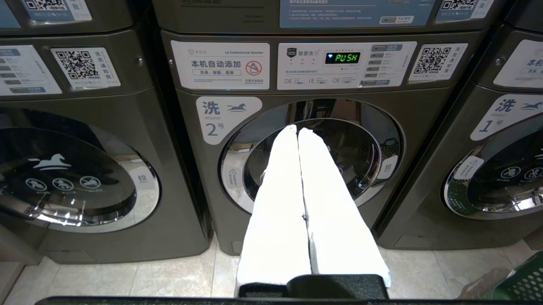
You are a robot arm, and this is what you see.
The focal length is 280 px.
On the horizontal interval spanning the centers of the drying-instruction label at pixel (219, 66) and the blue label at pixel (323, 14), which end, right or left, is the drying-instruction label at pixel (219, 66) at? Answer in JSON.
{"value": "left"}

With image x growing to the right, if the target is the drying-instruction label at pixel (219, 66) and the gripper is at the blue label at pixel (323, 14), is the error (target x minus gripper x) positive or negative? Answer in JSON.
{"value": "negative"}

